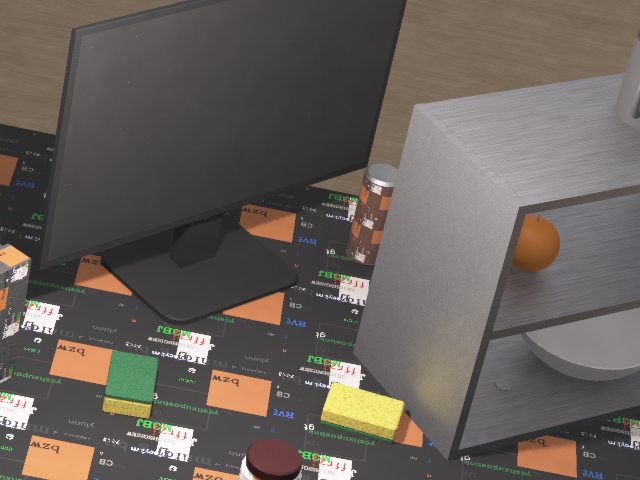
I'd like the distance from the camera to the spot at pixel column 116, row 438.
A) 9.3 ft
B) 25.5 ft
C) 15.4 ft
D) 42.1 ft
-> A)
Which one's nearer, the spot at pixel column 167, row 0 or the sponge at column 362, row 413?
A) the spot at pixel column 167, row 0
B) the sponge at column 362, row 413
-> B)
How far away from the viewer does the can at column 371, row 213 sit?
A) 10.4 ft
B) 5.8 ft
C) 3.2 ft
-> A)
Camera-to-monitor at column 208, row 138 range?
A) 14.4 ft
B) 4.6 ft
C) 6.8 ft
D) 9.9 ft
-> D)
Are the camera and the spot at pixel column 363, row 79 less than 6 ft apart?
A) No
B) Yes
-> A)
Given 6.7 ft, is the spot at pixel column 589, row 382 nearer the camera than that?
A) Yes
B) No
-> B)
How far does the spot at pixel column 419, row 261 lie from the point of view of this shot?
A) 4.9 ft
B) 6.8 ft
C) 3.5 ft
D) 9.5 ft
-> D)
